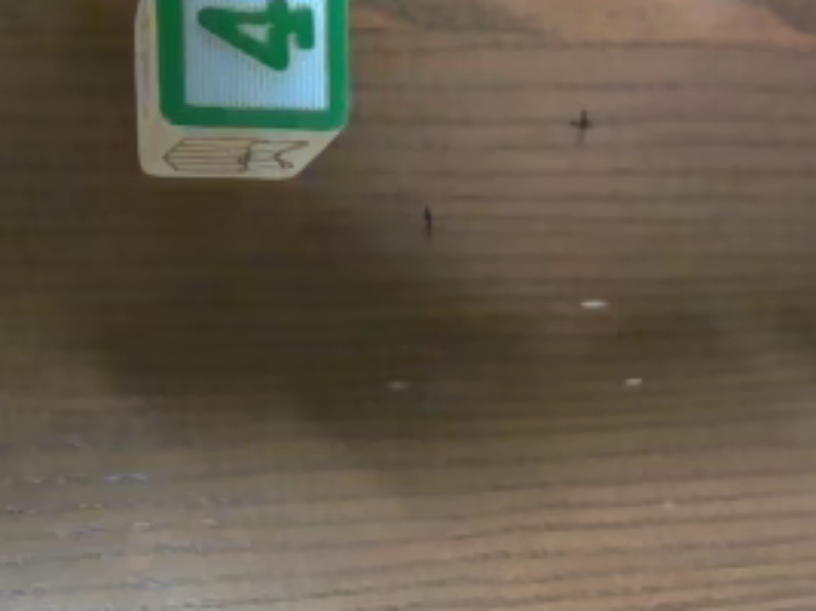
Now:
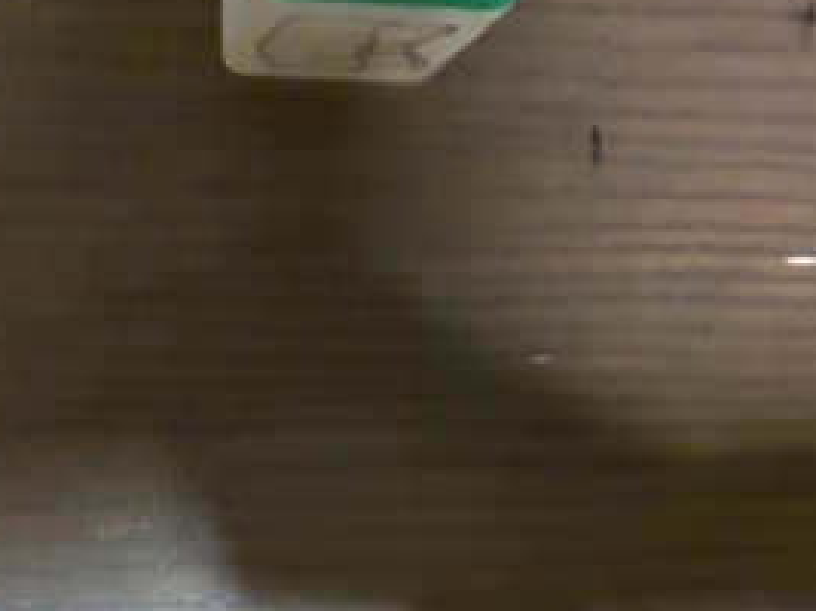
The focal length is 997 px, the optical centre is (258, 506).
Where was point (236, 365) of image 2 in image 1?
[159, 396]
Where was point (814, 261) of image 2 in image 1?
[602, 304]
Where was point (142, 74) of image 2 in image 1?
[78, 178]
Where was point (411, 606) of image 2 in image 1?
[306, 583]
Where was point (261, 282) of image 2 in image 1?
[176, 332]
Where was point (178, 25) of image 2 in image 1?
[105, 141]
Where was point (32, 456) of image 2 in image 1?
[0, 472]
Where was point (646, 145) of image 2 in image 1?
[467, 220]
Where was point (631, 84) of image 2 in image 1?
[452, 175]
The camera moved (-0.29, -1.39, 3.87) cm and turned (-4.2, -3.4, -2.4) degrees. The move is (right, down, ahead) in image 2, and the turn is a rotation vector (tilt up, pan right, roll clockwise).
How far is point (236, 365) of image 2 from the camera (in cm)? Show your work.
Same point in image 1: (159, 396)
Lens distortion: small
Corrected for the turn = (159, 396) rotated by (4.2, 3.4, 2.4) degrees = (224, 319)
Shift in y = 319 - 365 = -46 px
Pixels from centre = 319 - 506 = -187 px
Depth = (focal length * move down - pixels from centre * move ahead) / shift = (997 * (-1.39) - (-187) * 3.87) / (-46) = (-1385.83 - (-723.69)) / (-46) = -662.14 / (-46) = 14.4 cm
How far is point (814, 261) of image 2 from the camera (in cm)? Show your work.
Same point in image 1: (602, 304)
Lens distortion: small
Corrected for the turn = (602, 304) rotated by (4.2, 3.4, 2.4) degrees = (687, 238)
Shift in x = 687 - 814 = -127 px
Pixels from centre = 687 - 258 = 429 px
Depth = (focal length * move right - pixels from centre * move ahead) / shift = (997 * (-0.29) - 429 * 3.87) / (-127) = (-289.13 - 1660.23) / (-127) = -1949.36 / (-127) = 15.3 cm
